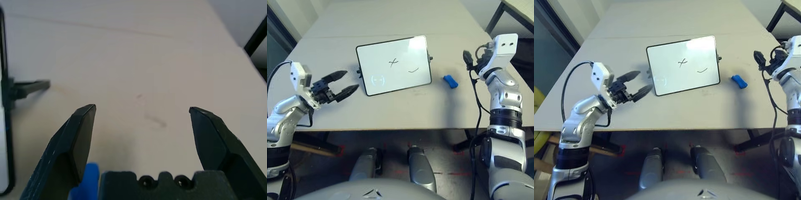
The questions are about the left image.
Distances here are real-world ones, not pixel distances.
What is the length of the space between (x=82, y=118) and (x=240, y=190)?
86 mm

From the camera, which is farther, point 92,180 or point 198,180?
point 92,180

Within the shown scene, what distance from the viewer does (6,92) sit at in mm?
168

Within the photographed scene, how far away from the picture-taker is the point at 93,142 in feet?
0.681

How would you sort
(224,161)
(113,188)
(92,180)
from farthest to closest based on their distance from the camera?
1. (92,180)
2. (224,161)
3. (113,188)

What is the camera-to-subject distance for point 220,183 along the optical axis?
0.202ft

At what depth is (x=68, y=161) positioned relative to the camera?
77 mm

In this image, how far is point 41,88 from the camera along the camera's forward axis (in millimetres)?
215

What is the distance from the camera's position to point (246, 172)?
71 millimetres

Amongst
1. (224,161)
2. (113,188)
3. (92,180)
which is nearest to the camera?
(113,188)

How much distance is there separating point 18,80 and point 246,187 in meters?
0.301

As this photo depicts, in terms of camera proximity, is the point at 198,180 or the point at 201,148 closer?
the point at 198,180

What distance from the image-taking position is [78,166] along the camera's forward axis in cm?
8.3

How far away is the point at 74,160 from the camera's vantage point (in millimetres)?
78

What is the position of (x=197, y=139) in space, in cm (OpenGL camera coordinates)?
(4.5, -2.7, -11.1)

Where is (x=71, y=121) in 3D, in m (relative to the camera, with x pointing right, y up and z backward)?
(-0.034, -0.012, -0.093)

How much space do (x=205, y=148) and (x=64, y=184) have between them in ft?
0.265

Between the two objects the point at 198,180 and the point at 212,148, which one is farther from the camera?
the point at 212,148

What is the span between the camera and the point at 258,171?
0.226ft

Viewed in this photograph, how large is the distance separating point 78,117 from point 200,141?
0.258ft

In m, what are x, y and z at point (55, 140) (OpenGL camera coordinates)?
(-0.037, -0.020, -0.080)

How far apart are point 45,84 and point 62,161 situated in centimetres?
18.2

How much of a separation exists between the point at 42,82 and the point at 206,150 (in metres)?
0.209
